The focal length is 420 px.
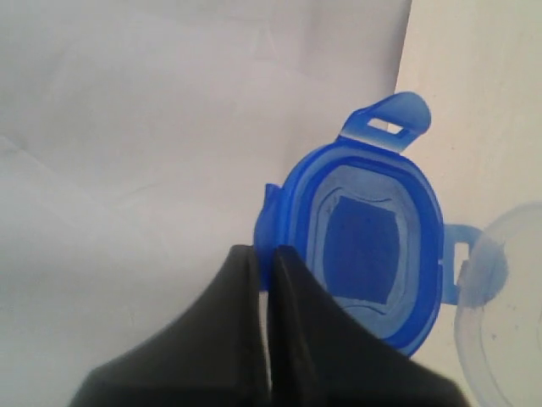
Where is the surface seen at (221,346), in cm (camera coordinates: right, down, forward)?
(-0.8, 2.5, 6.6)

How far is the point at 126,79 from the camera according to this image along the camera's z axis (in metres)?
0.427

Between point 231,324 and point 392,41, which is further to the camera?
point 392,41

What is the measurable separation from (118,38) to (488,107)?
0.358 m

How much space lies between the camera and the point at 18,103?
40.3 cm

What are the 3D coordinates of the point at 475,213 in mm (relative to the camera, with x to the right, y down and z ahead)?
(180, 25, 368)

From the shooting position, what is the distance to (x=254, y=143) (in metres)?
0.466

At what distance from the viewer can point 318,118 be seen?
0.486m

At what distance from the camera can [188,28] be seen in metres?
0.438

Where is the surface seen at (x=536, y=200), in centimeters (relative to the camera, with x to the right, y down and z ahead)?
(20.0, 1.2, 31.6)

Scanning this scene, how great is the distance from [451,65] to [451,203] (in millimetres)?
141

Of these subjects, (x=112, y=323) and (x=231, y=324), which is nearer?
(x=231, y=324)

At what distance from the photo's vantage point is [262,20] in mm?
461

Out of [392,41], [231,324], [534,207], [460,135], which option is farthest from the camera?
[392,41]

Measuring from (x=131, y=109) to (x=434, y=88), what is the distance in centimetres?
31.7

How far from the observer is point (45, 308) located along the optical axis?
41.2 cm

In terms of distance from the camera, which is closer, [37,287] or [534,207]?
[534,207]

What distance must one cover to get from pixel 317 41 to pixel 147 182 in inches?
9.76

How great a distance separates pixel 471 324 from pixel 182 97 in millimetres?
346

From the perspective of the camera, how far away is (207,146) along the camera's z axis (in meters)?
0.451

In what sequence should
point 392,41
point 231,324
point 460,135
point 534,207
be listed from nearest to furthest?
point 231,324, point 534,207, point 460,135, point 392,41

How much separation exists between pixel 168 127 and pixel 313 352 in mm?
401

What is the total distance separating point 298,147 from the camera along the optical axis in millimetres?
481
